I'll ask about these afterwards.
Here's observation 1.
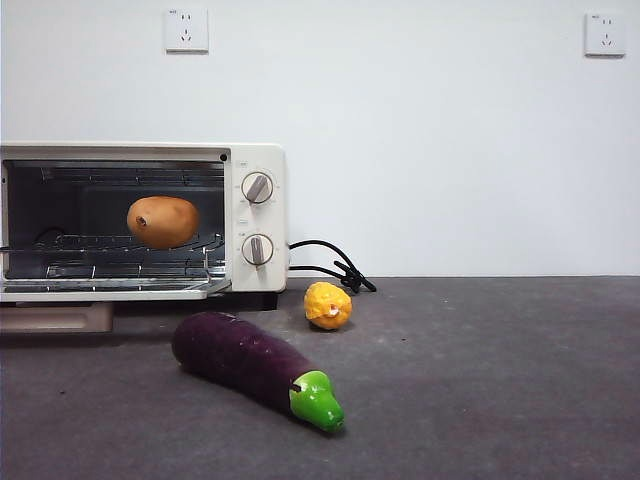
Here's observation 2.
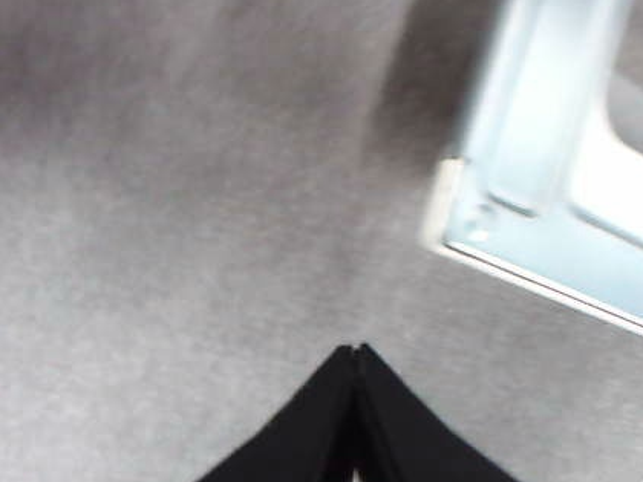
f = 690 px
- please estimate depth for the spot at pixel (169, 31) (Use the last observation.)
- 16.7 centimeters from the camera.
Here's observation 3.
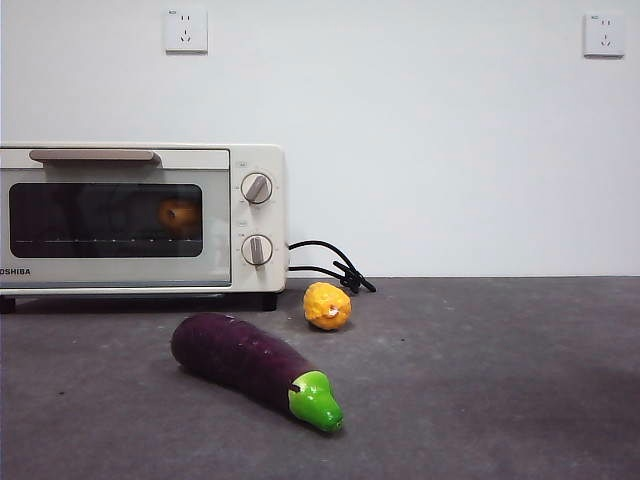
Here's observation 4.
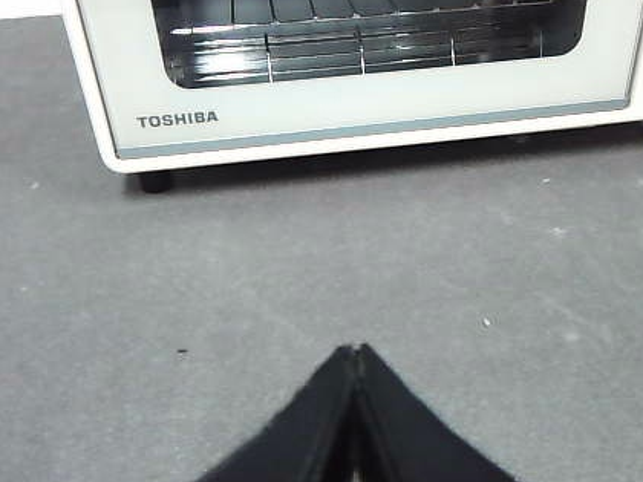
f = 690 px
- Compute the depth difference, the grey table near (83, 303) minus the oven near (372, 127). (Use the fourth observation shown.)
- Estimated -5.4 centimeters.
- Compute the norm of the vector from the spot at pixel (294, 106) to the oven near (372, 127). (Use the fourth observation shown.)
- About 4.5 centimeters, straight-line.
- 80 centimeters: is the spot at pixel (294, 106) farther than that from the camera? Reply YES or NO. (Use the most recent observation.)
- NO
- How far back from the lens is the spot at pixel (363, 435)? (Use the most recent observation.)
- About 10.7 centimeters from the camera.
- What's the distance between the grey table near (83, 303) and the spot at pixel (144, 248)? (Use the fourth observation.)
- About 4.7 centimeters.
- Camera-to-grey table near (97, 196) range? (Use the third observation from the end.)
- The depth is 16.5 centimeters.
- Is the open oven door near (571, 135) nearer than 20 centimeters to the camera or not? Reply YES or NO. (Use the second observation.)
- YES
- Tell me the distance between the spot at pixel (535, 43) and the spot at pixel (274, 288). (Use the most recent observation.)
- About 19.3 centimeters, straight-line.
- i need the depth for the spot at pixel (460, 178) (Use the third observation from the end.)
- The depth is 14.3 centimeters.
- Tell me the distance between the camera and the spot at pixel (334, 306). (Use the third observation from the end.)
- It's 19.3 centimeters away.
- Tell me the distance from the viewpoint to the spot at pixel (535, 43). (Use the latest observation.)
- Close to 37.0 centimeters.
